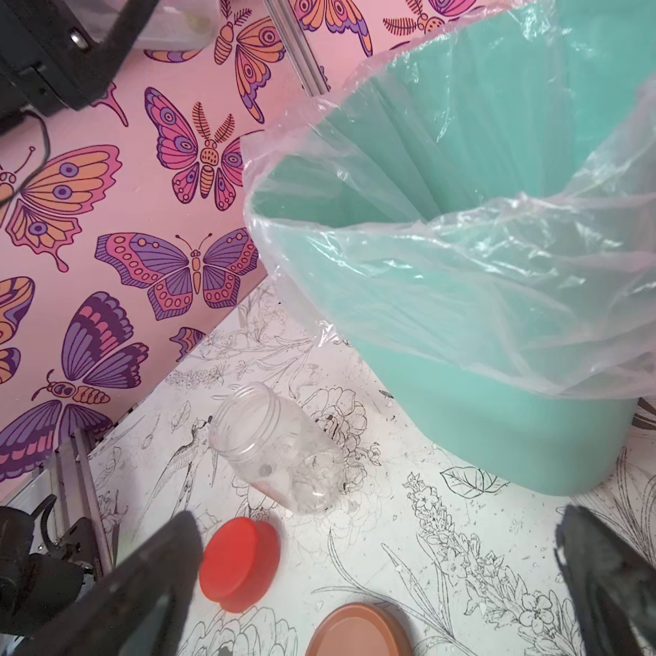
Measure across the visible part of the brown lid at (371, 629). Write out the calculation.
Physical span: about 6.7 cm
Edge pixels: (316, 629), (403, 629)
Span in pixels = 403 - 316 = 87 px
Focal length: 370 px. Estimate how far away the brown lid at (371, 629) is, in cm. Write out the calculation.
Distance = focal length * physical span / span in pixels = 370 * 6.7 / 87 = 28.5 cm
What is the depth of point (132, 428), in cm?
58.7
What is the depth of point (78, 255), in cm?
58.7
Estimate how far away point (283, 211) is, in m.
0.226
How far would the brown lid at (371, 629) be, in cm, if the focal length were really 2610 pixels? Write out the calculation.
Distance = focal length * physical span / span in pixels = 2610 * 6.7 / 87 = 201.0 cm
